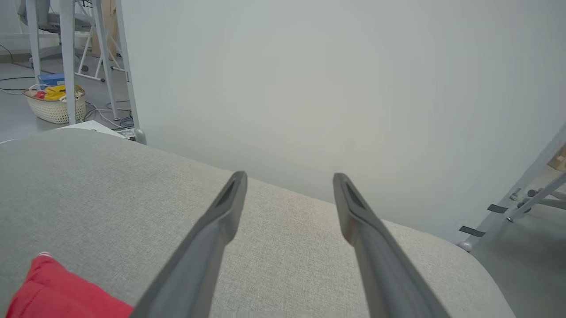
what's the real distance the basket seen at 55,103 to the garment seen at 48,292
Round it. 59 inches.
What's the distance to the basket seen at 55,103 from the camera position? Round it. 46 inches.
Checking: how far is the garment seen at 48,292 from my camera right now? Round it. 8 inches.
